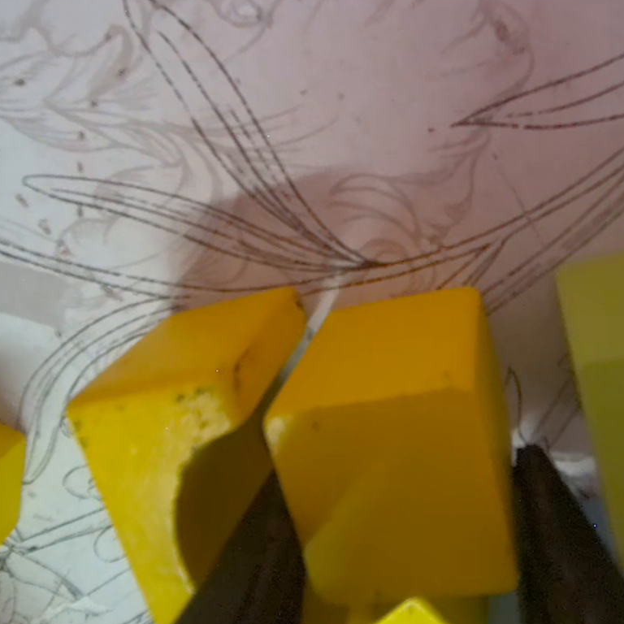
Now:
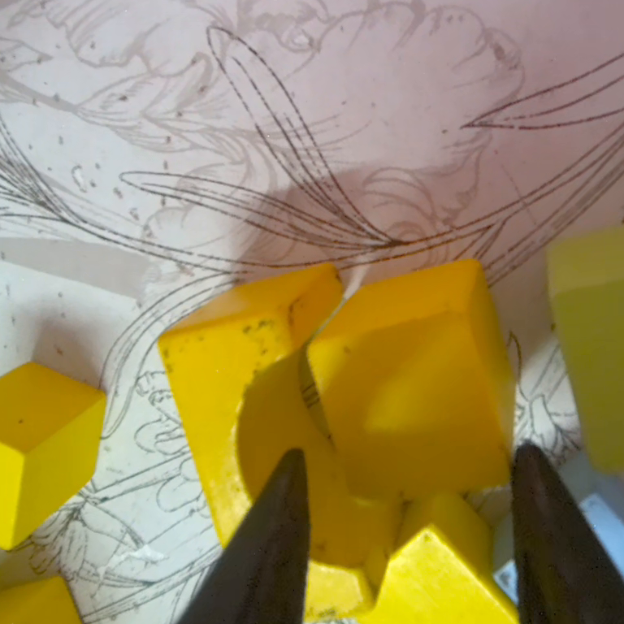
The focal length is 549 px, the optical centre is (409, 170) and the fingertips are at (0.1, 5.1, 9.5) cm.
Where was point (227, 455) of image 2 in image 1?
[164, 542]
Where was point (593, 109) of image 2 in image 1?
[618, 105]
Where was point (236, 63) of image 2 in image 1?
[164, 40]
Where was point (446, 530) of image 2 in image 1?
[435, 603]
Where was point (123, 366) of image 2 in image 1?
[43, 404]
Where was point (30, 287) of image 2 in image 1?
out of view
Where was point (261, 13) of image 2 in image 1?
out of view
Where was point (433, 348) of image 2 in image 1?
[425, 429]
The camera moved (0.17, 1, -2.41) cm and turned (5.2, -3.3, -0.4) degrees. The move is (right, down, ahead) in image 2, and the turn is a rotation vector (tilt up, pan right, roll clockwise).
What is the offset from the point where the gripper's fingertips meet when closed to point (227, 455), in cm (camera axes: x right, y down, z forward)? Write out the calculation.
Match in image 1: (164, 542)
Lens distortion: small
Without the rotation = (164, 542) rotated by (-5.2, 3.3, 0.4) degrees = (183, 607)
Disparity in y = 607 - 455 = 152 px
Pixels from centre = 607 - 170 = 437 px
Depth = (focal length × move down - pixels from centre × move ahead) / disparity = (549 × 1 - 437 × (-2.41)) / 152 = (549 - (-1053.17)) / 152 = 1602.17 / 152 = 10.5 cm
Right of the camera ≈ -3.5 cm
Down from the camera ≈ 5.1 cm
Offset = (right, down, depth) - fingertips = (-3.5, 5.1, 10.5) - (0.1, 5.1, 9.5) = (-3.6, 0.0, 1.0) cm
Between the fingers? maybe
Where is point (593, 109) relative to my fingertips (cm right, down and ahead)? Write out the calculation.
Match in image 1: (618, 105)
Lens distortion: small
Without the rotation = (618, 105) rotated by (-5.2, 3.3, 0.4) degrees = (654, 156)
Disparity in x = 654 - 593 = 61 px
Pixels from centre = 654 - 409 = 245 px
Depth = (focal length × move right - pixels from centre × move ahead) / disparity = (549 × 0.17 - 245 × (-2.41)) / 61 = (93.33 - (-590.45)) / 61 = 683.78 / 61 = 11.2 cm
Right of the camera = (x - centre x) × depth / focal length = (593 - 409) × 11.2 / 549 = 3.8 cm
Down from the camera = (y - centre y) × depth / focal length = (109 - 170) × 11.2 / 549 = -1.2 cm
Offset = (right, down, depth) - fingertips = (3.8, -1.2, 11.2) - (0.1, 5.1, 9.5) = (3.7, -6.3, 1.7) cm
Between the fingers? no
